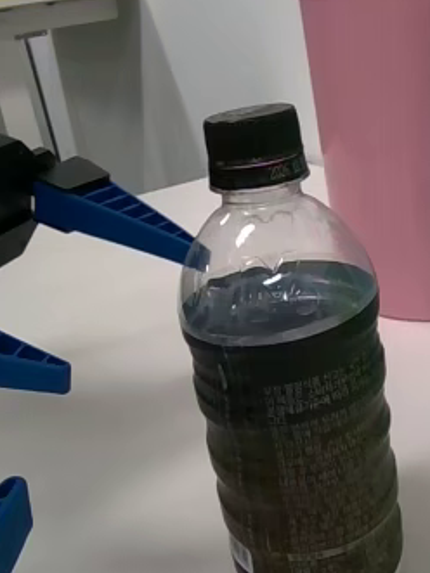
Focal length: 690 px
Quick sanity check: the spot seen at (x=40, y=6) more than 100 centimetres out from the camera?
yes

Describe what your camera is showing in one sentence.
A capped plastic bottle of dark liquid stands on a pale surface beside the gripper's fingers, with a large pink object behind it.

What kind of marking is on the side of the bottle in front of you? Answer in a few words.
Small lines of printed text

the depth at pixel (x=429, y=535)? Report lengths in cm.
27.6

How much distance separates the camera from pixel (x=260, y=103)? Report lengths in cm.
108.8

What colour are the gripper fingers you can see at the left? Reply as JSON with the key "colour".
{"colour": "blue"}

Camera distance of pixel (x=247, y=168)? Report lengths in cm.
20.7

